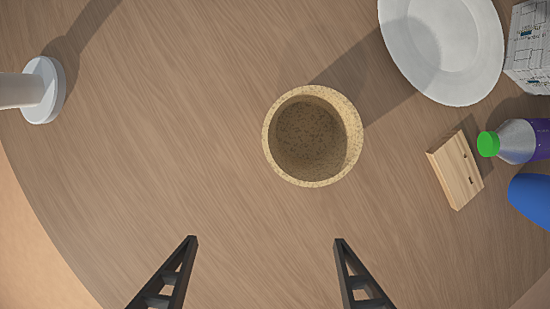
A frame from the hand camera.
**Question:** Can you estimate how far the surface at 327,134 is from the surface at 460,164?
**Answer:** Roughly 166 millimeters

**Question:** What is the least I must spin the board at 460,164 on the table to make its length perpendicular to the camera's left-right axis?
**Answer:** Roughly 35°

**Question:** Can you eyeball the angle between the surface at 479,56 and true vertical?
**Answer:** Roughly 68°

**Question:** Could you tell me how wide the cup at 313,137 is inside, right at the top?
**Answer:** Roughly 72 millimeters

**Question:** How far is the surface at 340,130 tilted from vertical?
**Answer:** Roughly 5°

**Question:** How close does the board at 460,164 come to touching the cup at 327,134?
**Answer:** Roughly 109 millimeters

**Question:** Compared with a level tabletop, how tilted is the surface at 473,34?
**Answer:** Roughly 1°

